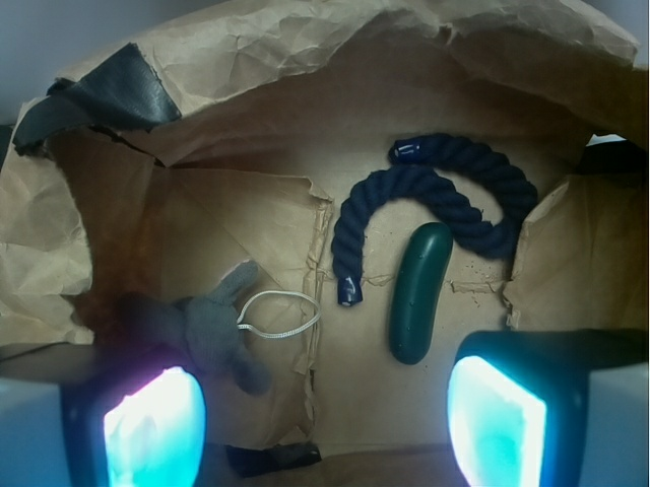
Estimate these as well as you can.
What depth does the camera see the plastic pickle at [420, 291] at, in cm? 16.1
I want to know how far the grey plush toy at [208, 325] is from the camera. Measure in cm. 15.2
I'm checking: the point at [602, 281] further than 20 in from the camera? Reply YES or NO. NO
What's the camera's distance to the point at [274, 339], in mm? 180
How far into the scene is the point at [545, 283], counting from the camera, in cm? 17.5
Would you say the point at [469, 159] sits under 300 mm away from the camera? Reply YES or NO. YES
